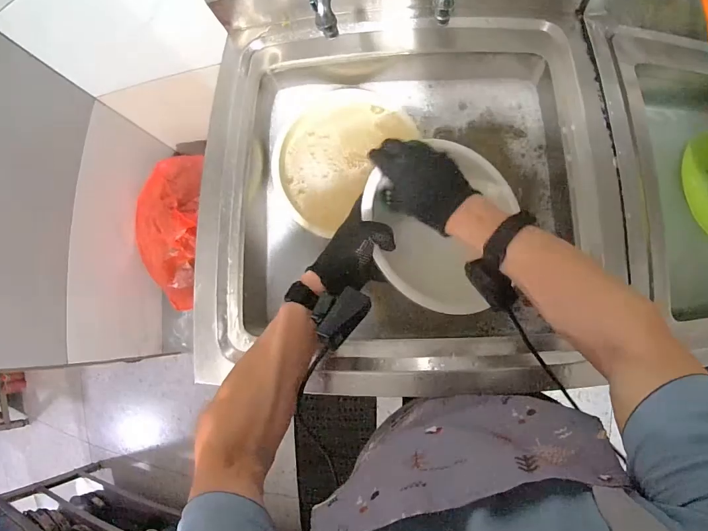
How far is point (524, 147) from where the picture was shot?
59.7 centimetres

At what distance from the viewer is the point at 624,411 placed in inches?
9.54

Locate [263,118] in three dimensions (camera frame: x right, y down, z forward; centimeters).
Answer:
(-15.5, -24.1, 63.6)

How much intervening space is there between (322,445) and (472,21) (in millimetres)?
1416

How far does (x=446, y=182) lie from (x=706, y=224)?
0.503 metres

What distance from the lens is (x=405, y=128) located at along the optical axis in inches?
25.30

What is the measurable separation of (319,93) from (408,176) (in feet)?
0.935

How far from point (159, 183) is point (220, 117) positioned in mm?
472

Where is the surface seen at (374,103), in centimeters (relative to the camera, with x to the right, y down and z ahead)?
(3.1, -27.5, 65.2)

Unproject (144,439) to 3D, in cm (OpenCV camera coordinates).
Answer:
(-106.5, 87.4, 171.5)

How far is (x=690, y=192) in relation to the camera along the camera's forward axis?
0.528m

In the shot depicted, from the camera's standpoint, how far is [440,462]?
0.946 ft

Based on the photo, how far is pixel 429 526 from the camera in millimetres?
222

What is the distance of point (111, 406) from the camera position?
5.565 ft

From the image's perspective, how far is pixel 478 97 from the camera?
0.607m

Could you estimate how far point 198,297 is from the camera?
0.551 m

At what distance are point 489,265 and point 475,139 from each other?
280mm
